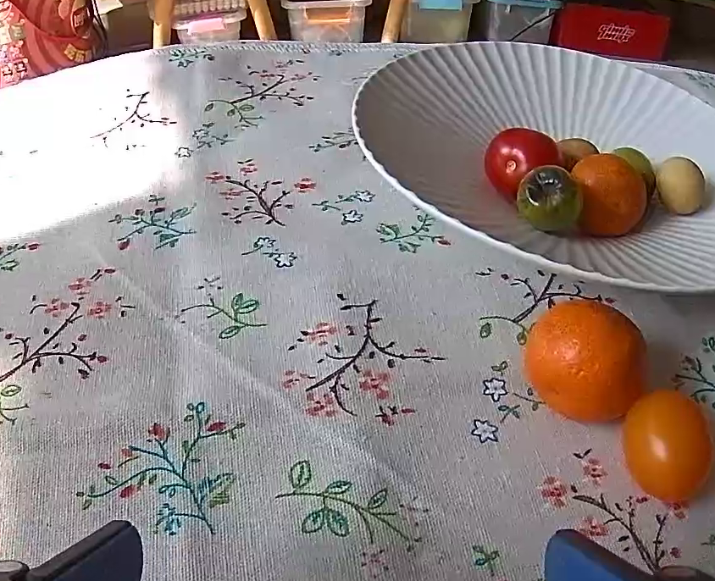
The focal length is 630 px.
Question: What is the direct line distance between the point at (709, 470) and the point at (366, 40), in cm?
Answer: 120.3 cm

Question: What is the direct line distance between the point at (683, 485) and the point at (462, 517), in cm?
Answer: 7.1 cm

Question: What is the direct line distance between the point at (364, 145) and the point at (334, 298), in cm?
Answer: 6.3 cm

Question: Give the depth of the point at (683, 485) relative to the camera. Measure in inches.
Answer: 6.7 in

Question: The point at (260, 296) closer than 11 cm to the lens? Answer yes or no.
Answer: no

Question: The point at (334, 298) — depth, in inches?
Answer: 9.4 in

